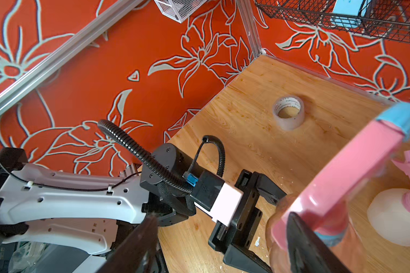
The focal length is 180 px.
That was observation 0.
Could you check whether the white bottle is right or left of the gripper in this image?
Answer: right
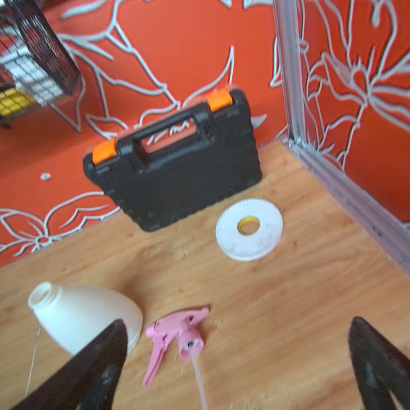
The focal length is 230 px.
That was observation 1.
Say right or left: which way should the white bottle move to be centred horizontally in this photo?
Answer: right
